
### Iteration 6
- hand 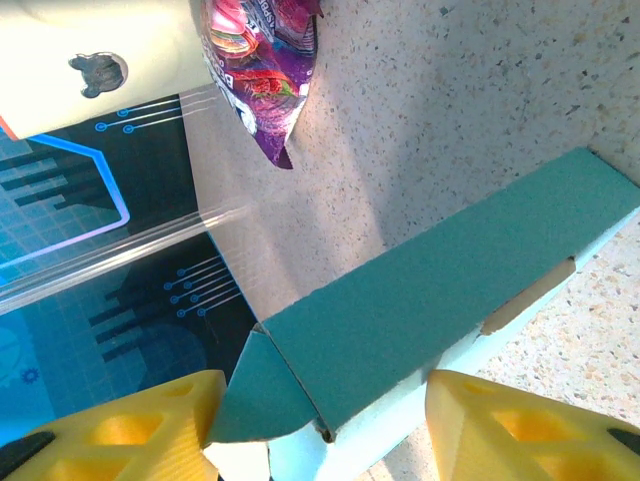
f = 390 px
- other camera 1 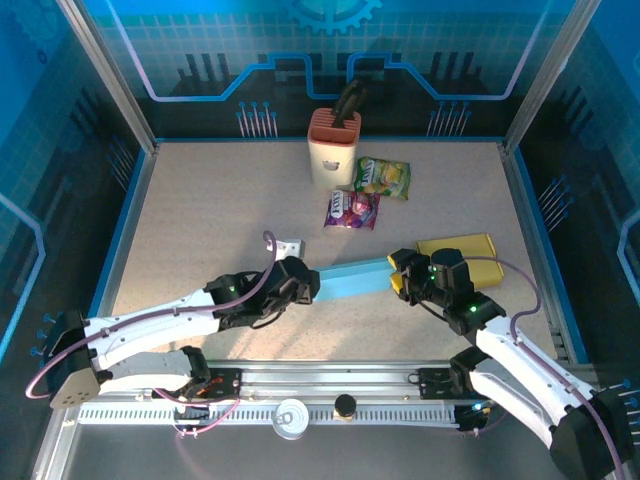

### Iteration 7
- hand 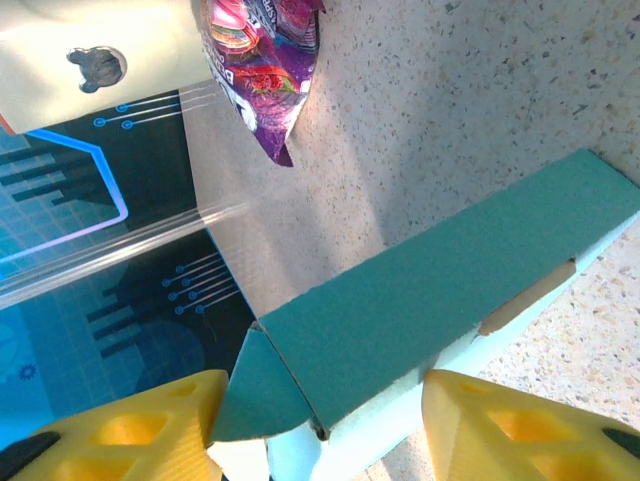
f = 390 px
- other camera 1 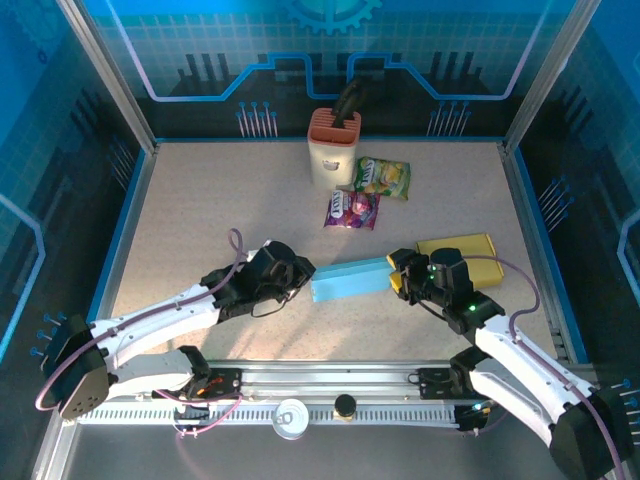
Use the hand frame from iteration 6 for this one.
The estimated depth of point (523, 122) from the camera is six inches.

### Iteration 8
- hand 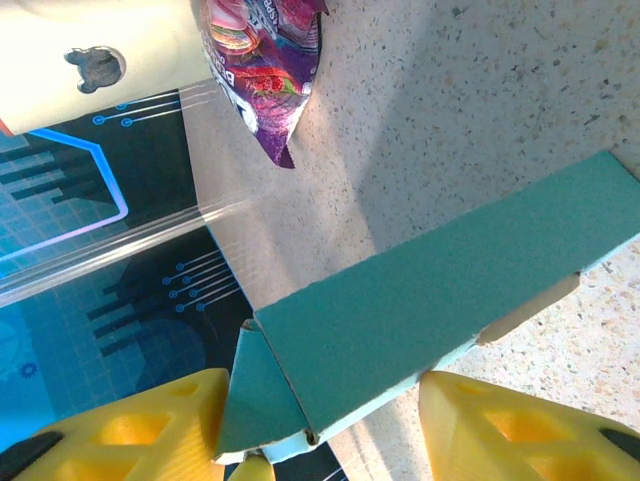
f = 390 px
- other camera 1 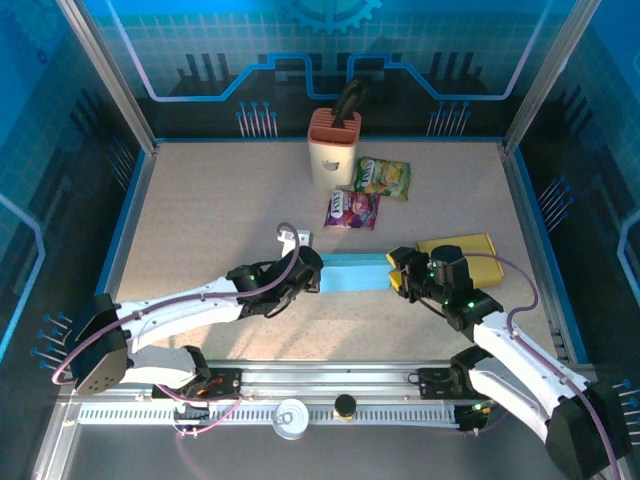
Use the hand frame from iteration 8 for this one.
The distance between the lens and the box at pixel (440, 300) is four inches.
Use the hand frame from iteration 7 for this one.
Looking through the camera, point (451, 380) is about three inches away.
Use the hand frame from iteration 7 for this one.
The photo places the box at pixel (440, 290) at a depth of four inches.
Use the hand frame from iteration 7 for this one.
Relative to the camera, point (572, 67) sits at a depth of five inches.
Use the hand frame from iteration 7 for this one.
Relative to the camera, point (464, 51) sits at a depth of six inches.
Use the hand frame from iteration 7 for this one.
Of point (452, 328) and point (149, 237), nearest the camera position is point (452, 328).
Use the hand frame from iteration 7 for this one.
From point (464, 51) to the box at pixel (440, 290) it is five inches.
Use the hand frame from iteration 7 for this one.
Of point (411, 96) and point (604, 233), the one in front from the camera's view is point (604, 233).
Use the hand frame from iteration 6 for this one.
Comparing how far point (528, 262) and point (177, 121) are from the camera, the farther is point (177, 121).
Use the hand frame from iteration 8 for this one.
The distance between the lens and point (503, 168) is seven inches.
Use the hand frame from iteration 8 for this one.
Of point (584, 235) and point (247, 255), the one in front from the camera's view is point (584, 235).
